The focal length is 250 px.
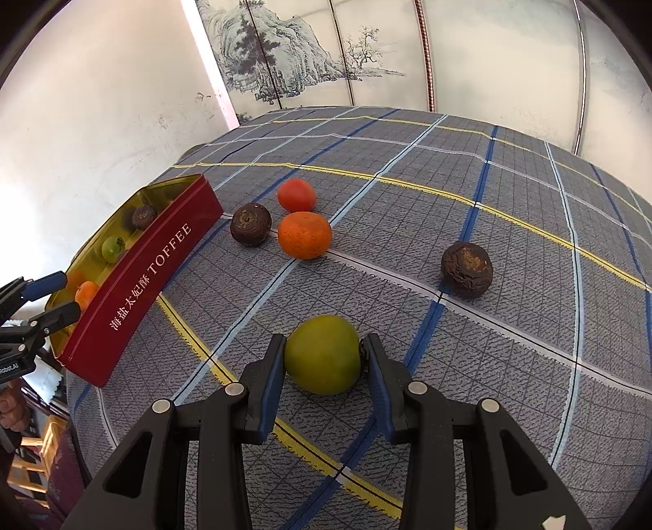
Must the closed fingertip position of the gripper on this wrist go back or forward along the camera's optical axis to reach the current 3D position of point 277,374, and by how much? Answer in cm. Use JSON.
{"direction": "back", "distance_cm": 3.9}

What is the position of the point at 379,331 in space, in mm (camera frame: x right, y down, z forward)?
(31, 30, 133)

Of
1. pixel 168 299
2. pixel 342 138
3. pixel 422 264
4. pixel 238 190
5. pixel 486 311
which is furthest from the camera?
pixel 342 138

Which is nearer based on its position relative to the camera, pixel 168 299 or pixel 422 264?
pixel 422 264

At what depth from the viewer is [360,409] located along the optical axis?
0.107 metres

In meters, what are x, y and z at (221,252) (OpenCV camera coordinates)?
(-0.092, -0.022, 0.211)

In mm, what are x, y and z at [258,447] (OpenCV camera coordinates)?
(-32, 85, 101)

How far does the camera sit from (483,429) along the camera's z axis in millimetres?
51

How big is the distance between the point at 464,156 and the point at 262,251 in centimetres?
26.0

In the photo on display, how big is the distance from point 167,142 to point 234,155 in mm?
1424

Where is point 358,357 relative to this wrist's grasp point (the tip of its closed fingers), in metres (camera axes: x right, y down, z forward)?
(0.014, -0.001, -0.025)

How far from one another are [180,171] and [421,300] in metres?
0.540

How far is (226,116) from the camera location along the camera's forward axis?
4.897 ft

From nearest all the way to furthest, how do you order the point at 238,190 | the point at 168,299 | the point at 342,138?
the point at 168,299, the point at 238,190, the point at 342,138

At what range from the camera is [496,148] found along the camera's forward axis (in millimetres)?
256

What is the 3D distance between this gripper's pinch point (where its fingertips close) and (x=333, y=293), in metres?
0.038

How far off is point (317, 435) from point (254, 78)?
168.5cm

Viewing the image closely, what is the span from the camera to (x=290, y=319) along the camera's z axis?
150mm

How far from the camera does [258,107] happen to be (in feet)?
4.280

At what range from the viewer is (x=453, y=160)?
242mm

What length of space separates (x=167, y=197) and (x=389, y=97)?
2.893 ft

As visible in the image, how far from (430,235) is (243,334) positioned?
0.146 metres

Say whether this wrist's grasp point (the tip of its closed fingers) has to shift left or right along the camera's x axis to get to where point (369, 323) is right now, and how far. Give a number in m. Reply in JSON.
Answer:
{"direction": "right", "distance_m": 0.025}

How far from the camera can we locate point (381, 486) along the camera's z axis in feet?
0.263

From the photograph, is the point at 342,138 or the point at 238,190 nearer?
the point at 238,190

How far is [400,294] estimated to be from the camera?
0.146 meters

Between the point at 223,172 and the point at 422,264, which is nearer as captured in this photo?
the point at 422,264
